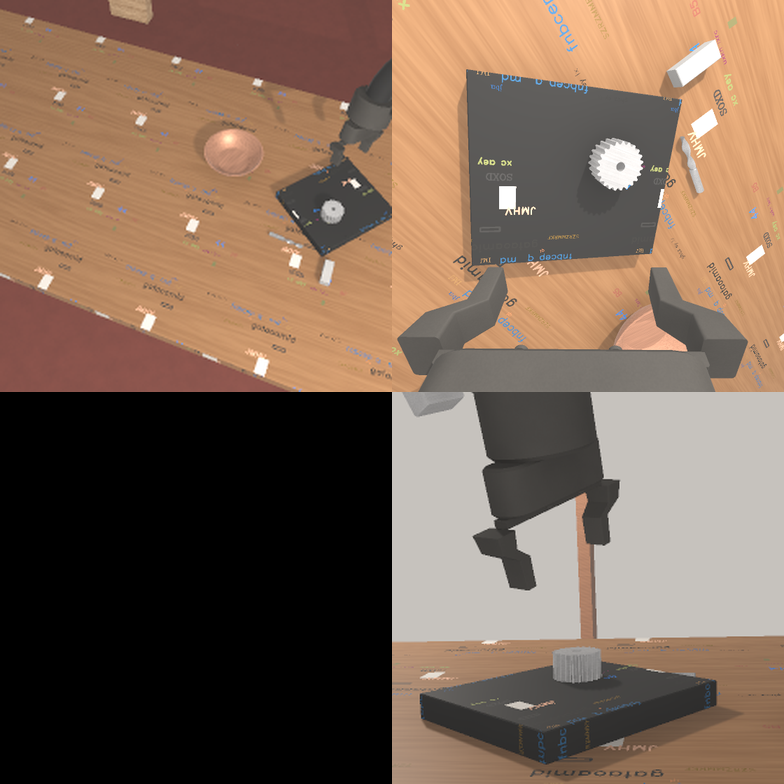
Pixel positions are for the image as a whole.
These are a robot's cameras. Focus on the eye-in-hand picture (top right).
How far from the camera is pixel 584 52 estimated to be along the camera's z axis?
22.2 cm

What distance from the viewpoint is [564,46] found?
216 mm

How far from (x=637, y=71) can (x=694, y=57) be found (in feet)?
0.164

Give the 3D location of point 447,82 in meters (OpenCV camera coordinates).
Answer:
(-0.105, -0.085, 0.201)

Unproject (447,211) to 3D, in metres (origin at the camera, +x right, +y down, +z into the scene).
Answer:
(-0.120, 0.013, 0.230)

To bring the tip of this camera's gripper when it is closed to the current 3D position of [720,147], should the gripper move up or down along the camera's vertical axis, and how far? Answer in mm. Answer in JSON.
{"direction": "up", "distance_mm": 99}

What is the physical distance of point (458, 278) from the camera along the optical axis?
25.2 centimetres

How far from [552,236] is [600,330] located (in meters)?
0.159

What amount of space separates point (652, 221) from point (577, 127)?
12.2 cm

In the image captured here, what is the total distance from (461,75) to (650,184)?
0.597ft

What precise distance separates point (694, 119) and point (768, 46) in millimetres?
104

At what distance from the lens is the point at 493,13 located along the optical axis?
0.641 ft

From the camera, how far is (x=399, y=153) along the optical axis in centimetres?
20.6

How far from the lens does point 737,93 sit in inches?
10.89

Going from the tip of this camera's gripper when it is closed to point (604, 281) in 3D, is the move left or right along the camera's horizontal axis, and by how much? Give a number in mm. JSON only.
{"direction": "right", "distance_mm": 25}

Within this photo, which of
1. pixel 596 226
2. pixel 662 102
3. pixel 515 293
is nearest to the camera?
pixel 662 102

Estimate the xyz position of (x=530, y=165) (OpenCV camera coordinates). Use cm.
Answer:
(-4.7, -2.4, 21.8)

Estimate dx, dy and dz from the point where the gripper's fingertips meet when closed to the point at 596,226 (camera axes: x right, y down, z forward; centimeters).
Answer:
(1.4, -1.7, 10.9)

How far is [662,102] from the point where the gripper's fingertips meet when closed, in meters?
0.170

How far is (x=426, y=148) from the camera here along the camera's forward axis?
0.690 feet

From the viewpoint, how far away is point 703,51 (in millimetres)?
235

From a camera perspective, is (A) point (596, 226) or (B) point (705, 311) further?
(A) point (596, 226)

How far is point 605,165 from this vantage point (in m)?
0.212

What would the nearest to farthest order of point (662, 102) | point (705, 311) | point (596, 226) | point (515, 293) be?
1. point (705, 311)
2. point (662, 102)
3. point (596, 226)
4. point (515, 293)

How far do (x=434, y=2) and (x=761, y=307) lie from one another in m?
0.528

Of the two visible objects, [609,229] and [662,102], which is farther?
[609,229]

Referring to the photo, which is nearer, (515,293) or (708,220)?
(515,293)
